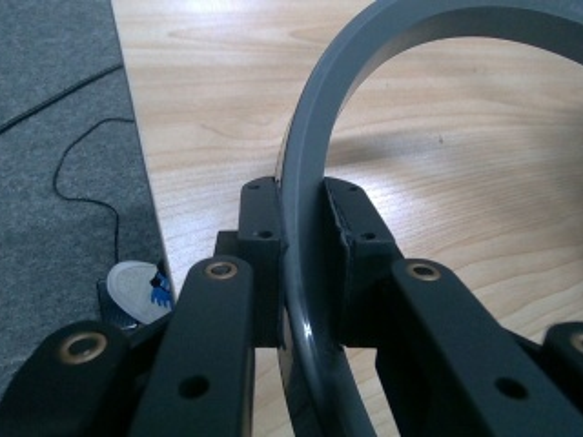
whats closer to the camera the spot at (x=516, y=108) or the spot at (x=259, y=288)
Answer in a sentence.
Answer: The spot at (x=259, y=288) is closer.
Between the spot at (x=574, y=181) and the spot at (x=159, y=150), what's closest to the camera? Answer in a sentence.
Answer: The spot at (x=159, y=150) is closer.
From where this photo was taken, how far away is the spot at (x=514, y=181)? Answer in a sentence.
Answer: It's about 0.265 m away.
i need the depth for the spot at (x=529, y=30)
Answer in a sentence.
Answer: The spot at (x=529, y=30) sits about 0.168 m away.
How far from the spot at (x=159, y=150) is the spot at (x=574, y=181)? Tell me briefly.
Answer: Best guess: 0.278 m.
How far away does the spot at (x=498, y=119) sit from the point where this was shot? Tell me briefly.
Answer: Close to 0.282 m.
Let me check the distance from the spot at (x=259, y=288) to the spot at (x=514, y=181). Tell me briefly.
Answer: approx 0.241 m
